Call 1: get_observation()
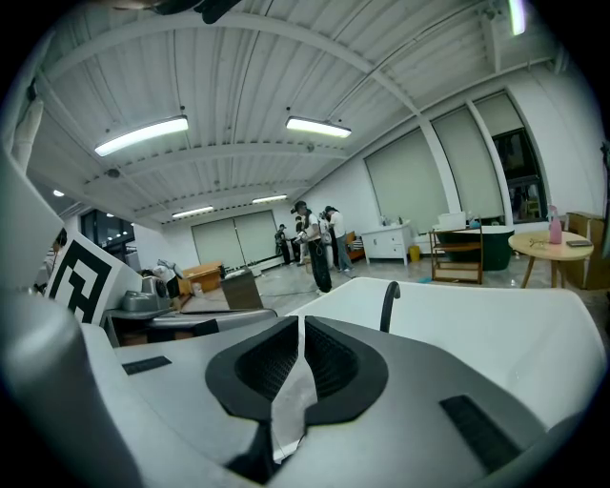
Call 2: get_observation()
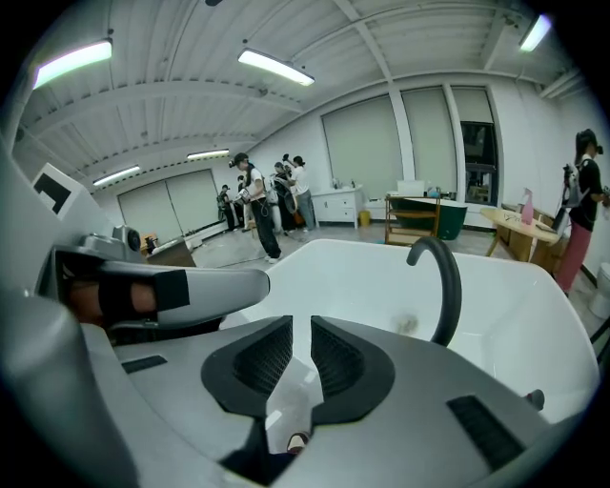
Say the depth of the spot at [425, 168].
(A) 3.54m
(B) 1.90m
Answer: (B) 1.90m
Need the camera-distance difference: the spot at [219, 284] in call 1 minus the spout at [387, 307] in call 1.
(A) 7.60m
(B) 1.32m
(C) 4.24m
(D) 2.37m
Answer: (C) 4.24m
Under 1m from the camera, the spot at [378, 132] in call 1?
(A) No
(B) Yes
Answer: (A) No
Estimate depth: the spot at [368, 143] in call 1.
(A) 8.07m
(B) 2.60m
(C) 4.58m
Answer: (B) 2.60m
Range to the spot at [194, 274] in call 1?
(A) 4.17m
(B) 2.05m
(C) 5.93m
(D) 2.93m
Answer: (A) 4.17m
